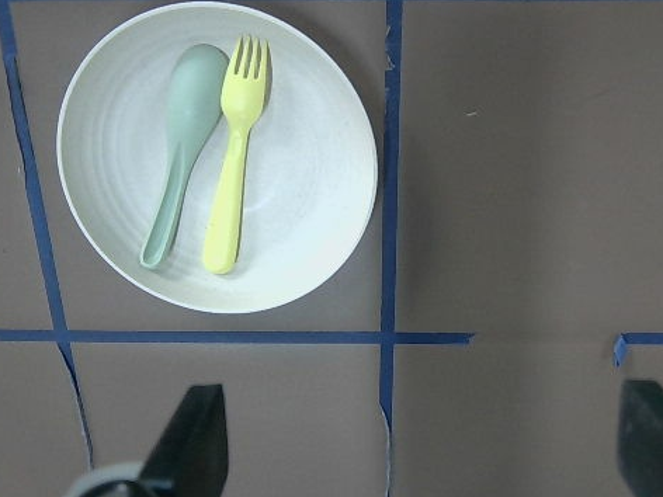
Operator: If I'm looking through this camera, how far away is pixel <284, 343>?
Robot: It's about 48.3 cm away.
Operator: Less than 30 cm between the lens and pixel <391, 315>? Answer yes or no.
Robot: No
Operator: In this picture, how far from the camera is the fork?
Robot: Somewhere near 42.3 cm.
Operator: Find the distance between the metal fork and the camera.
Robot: I can't find the metal fork in this picture.
